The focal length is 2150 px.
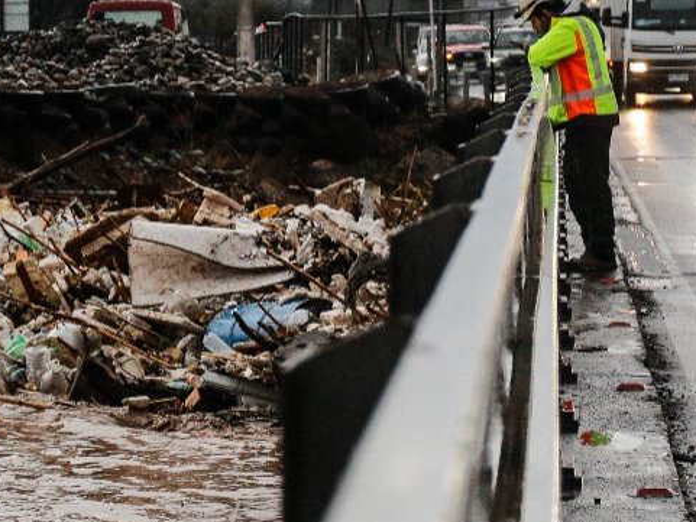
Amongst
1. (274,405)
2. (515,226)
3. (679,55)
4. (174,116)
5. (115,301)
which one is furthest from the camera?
(679,55)

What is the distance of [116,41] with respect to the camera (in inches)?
1672

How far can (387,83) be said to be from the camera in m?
27.5

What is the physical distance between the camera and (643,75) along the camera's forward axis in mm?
44141

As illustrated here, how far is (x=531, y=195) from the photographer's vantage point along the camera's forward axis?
6357mm

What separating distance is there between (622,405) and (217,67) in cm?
3175

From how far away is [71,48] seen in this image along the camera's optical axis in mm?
42666

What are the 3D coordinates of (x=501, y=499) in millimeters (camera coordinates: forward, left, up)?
(3431, -237, -373)

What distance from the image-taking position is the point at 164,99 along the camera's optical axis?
82.9ft

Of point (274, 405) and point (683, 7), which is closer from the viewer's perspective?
point (274, 405)

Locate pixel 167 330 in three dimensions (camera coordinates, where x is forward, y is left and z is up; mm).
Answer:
(12013, 1010, -389)

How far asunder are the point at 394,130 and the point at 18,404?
16801 mm

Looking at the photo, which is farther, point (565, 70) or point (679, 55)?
point (679, 55)

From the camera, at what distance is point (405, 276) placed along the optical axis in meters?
2.42

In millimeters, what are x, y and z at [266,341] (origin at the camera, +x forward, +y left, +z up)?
(11305, 426, -424)

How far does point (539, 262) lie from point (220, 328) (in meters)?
5.29

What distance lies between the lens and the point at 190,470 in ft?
29.8

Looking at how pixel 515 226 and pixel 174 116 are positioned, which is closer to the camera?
pixel 515 226

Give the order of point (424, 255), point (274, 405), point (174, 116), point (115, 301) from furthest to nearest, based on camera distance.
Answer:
1. point (174, 116)
2. point (115, 301)
3. point (274, 405)
4. point (424, 255)

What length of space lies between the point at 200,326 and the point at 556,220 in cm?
443

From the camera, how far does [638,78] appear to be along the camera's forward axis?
145 feet

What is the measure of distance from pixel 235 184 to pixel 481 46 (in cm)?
3266

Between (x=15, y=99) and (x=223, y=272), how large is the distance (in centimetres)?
1140
